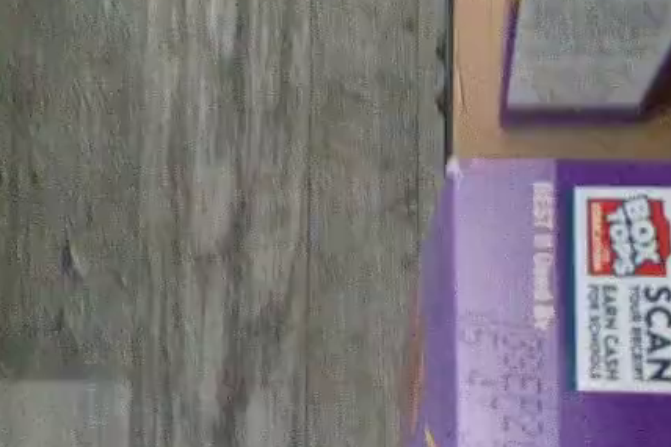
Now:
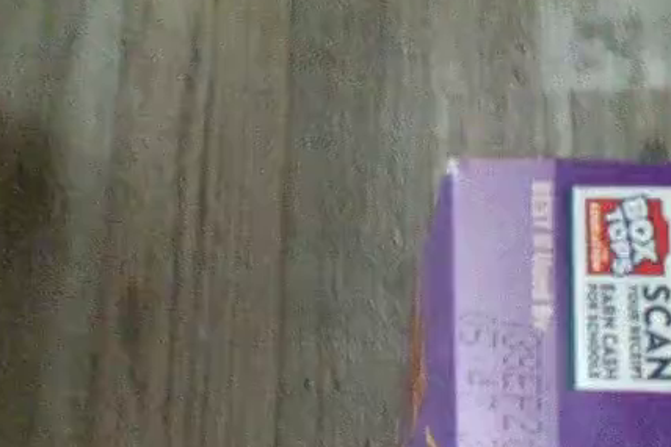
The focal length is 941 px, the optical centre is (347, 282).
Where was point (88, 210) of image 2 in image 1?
out of view
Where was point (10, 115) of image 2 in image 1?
out of view
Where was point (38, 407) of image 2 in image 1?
out of view
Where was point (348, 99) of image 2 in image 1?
out of view
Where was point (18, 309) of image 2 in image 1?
out of view
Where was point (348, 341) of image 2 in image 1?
[49, 126]
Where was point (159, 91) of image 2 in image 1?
out of view
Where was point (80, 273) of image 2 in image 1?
out of view
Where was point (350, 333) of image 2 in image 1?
[51, 117]
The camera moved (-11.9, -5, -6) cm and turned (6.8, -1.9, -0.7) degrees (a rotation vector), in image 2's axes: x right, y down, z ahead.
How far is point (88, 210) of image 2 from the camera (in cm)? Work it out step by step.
In image 1: out of view, so can't triangulate
Estimated depth ~ 53.4 cm
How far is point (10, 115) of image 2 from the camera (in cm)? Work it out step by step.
In image 1: out of view, so can't triangulate
Estimated depth ~ 55.7 cm
